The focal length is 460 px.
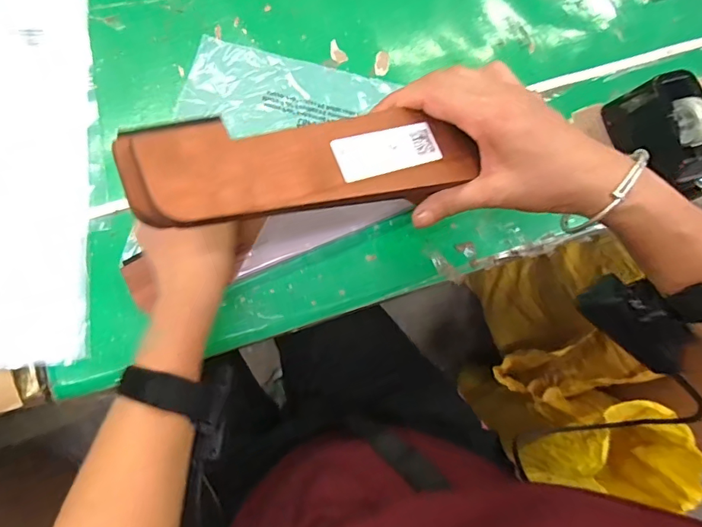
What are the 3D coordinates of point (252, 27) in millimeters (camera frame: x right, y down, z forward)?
(-102, -242, 451)

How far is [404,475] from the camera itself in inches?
14.22

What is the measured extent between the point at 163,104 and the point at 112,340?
229 millimetres

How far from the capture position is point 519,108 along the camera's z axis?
304 mm

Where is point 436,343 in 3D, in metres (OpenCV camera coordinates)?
(0.190, 0.183, 1.116)

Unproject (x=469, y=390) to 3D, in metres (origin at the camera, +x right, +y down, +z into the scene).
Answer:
(0.238, 0.260, 1.006)

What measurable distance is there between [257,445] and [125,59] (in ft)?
1.407

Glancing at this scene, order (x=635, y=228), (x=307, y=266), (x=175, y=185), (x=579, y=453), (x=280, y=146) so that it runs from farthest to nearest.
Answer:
1. (x=579, y=453)
2. (x=307, y=266)
3. (x=635, y=228)
4. (x=280, y=146)
5. (x=175, y=185)

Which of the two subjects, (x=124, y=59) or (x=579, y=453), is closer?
(x=124, y=59)

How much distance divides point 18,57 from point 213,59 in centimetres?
18.6

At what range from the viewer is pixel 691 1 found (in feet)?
1.752

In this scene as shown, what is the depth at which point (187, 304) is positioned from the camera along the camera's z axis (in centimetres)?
30.5

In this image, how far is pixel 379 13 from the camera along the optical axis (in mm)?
482

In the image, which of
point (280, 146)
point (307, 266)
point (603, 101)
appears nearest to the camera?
point (280, 146)

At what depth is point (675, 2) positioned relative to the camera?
1.742 feet

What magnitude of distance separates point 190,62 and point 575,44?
1.314 ft

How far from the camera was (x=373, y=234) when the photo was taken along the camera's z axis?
43.5 cm

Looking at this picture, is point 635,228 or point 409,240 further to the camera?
point 409,240

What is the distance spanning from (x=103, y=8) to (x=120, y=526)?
0.463m

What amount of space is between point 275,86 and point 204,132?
22.7 centimetres

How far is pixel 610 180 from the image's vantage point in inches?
11.68

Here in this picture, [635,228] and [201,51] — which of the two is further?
[201,51]

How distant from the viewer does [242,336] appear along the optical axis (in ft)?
1.302
